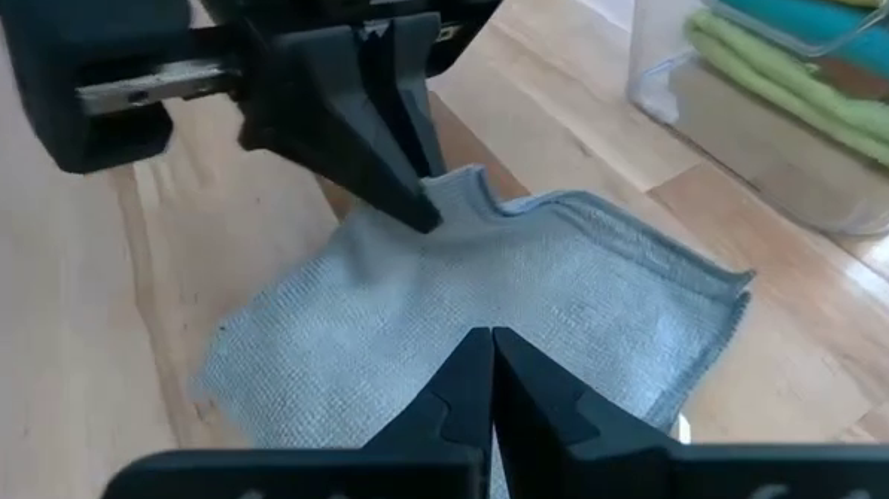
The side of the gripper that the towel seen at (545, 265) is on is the right.
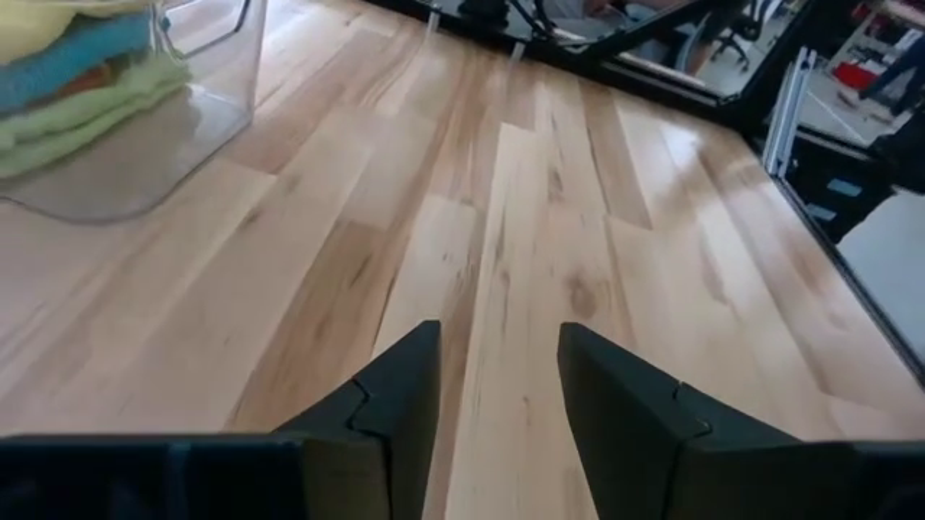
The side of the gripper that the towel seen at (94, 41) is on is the left.
